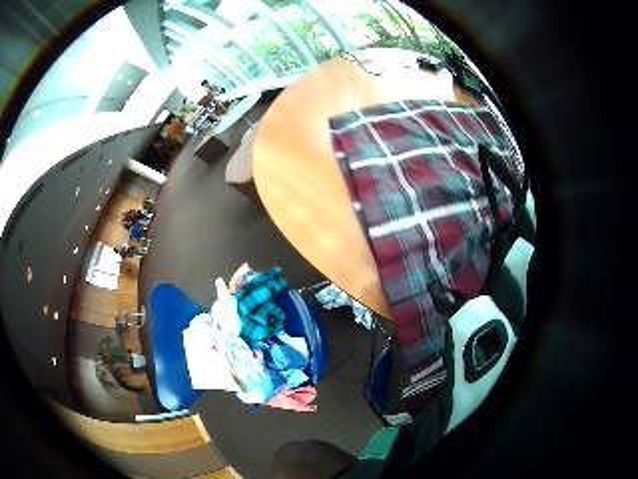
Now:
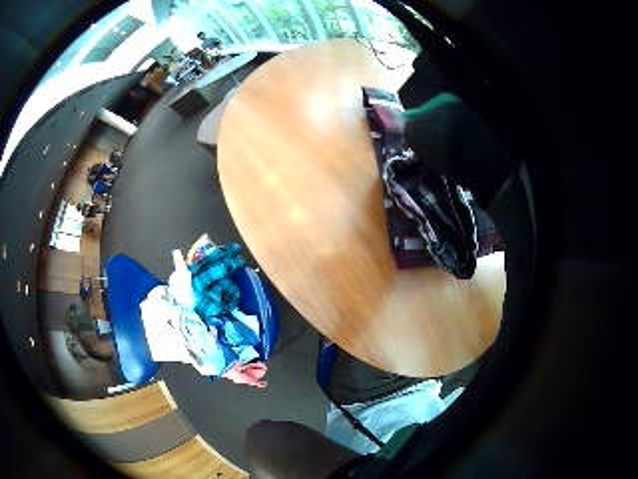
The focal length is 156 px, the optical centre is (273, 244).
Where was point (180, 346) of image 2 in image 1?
[224, 372]
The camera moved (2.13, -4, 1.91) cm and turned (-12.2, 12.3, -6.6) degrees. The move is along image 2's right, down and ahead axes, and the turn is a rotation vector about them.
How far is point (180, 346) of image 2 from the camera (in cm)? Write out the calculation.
In image 1: (224, 372)
Lens distortion: too large to triangulate
Depth by eye ≈ 41.0 cm
